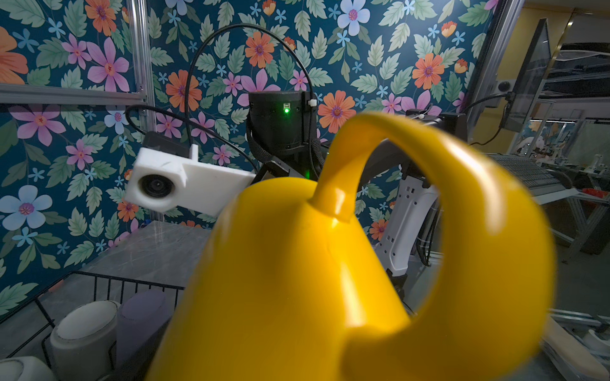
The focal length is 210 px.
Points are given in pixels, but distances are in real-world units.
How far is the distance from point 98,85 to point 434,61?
95.0 centimetres

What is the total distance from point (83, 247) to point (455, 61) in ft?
3.86

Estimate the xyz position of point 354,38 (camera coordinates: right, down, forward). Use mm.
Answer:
(178, -429, 636)

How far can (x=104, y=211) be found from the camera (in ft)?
2.04

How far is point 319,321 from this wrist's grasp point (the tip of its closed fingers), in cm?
4.7

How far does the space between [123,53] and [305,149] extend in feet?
2.32

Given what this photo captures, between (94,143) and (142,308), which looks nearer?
(142,308)

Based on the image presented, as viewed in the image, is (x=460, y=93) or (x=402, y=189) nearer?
(x=402, y=189)

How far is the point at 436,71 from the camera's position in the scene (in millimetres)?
657

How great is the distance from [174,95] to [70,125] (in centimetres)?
28.5

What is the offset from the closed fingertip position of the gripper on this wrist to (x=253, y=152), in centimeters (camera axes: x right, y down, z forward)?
(-4.7, -9.1, 14.3)

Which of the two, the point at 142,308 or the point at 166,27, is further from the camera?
the point at 166,27

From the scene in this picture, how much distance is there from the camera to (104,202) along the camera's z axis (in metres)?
0.62

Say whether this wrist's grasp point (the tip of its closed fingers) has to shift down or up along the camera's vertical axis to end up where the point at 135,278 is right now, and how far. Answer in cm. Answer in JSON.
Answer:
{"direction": "down", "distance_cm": 16.2}

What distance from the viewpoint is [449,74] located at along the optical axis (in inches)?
25.93

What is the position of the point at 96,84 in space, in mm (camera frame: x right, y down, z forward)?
(-513, -261, 550)

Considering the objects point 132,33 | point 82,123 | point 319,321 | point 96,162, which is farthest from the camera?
point 132,33

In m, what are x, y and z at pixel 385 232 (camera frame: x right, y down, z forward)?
(0.191, 0.080, 0.448)

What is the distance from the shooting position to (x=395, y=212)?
43.2 centimetres

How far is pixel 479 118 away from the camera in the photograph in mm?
675

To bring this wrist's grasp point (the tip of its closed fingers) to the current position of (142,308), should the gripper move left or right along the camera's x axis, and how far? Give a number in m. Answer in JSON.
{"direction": "left", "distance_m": 0.223}

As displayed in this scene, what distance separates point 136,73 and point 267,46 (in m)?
0.41

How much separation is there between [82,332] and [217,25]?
74.9cm

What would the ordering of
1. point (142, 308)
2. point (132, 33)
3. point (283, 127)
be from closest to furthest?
point (283, 127) < point (142, 308) < point (132, 33)

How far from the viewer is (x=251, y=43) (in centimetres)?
65.1

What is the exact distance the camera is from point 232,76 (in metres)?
0.68

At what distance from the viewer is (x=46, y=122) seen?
0.46 meters
